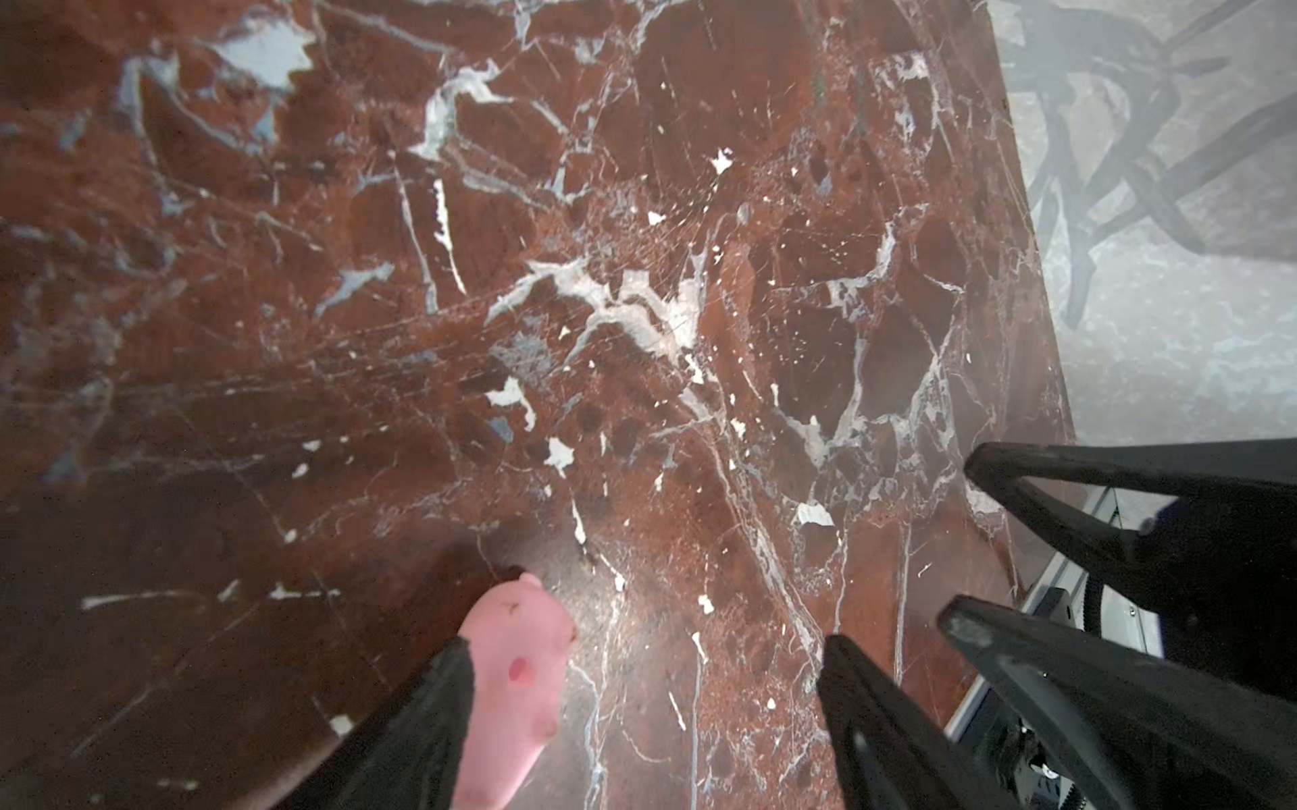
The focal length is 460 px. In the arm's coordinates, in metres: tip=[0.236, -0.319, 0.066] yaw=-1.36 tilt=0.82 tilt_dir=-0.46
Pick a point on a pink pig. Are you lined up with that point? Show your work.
Pink pig: at (519, 652)
Spot straight below the gripper: (563, 618)
Gap right in the image ≈ -0.013 m
Gap up in the image ≈ -0.005 m
Image right, in the arm's axes = (cos(yaw), sin(yaw)) = (cos(-1.36), sin(-1.36)) = (0.209, -0.978)
Image up, in the arm's axes = (-sin(yaw), cos(yaw)) = (0.978, 0.209)
Move = gap right * image right + gap up * image up = -0.013 * (0.209, -0.978) + (-0.005) * (0.978, 0.209) = (-0.008, 0.012) m
Goal = tip + move = (0.236, -0.319) + (-0.008, 0.012) = (0.228, -0.307) m
Length of the move = sqrt((-0.008)^2 + 0.012^2) = 0.014 m
Lined up (within 0.02 m)? 0.014 < 0.02, so yes
